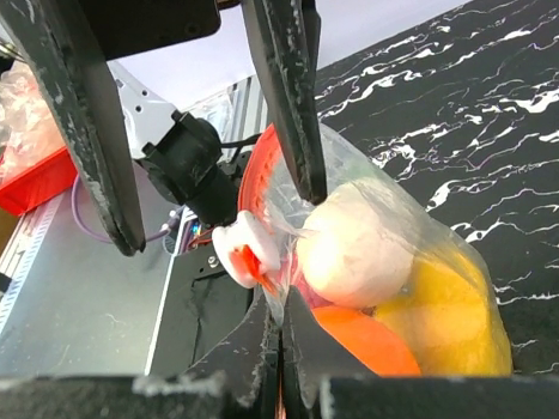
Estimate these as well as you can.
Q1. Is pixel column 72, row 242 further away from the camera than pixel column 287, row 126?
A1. Yep

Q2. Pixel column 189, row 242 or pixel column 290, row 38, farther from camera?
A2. Pixel column 189, row 242 is further away.

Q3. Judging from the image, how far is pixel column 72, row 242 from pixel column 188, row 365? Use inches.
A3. Looks like 30.4 inches.

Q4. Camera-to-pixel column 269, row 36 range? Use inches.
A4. The camera is 4.0 inches from pixel column 269, row 36.

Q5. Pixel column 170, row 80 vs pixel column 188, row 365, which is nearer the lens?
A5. I'd say pixel column 188, row 365.

